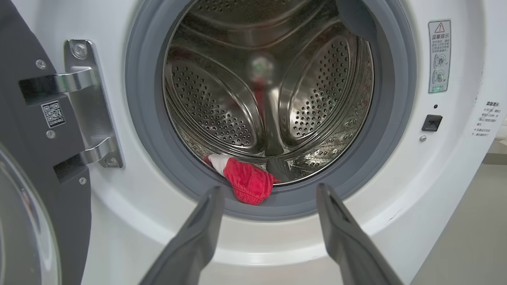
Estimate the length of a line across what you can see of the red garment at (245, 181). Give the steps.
True size: about 11.8 cm
Endpoints: (205, 157), (269, 195)
Size in the image = sqrt((269 - 205)^2 + (195 - 157)^2) = 74 px
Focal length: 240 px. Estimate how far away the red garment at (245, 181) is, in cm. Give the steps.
Distance = focal length * true size / size in the image = 240 * 11.8 / 74 = 38.3 cm
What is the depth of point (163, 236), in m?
0.322
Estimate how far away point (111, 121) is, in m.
0.241
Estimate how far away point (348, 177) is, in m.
0.331
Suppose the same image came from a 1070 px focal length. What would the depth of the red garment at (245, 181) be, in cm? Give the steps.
Distance = focal length * true size / size in the image = 1070 * 11.8 / 74 = 170.6 cm
